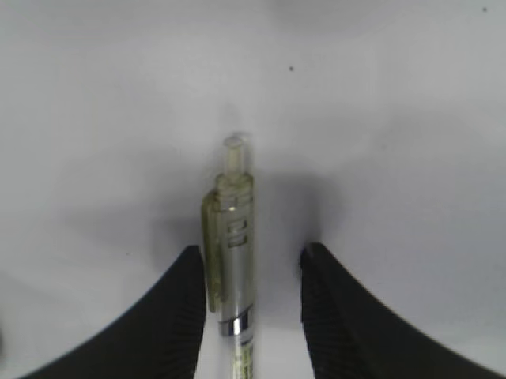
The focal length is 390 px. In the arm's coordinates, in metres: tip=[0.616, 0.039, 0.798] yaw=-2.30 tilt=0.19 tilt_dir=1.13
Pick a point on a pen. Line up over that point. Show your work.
Pen: pixel (232, 260)
Where the gripper would land: (250, 255)
Gap right in the image ≈ -0.004 m
Gap up in the image ≈ 0.003 m
Image right, in the arm's axes = (cos(yaw), sin(yaw)) = (cos(-2.30), sin(-2.30)) = (-0.666, -0.746)
Image up, in the arm's axes = (-sin(yaw), cos(yaw)) = (0.746, -0.666)
Move = gap right × image right + gap up × image up = -0.004 × (-0.666, -0.746) + 0.003 × (0.746, -0.666) = (0.005, 0.001) m
Target = tip + move = (0.616, 0.039) + (0.005, 0.001) = (0.621, 0.040) m
Length of the move = √(0.005² + 0.001²) = 0.005 m
Lined up already (within 0.02 m)? 0.005 < 0.02, so yes
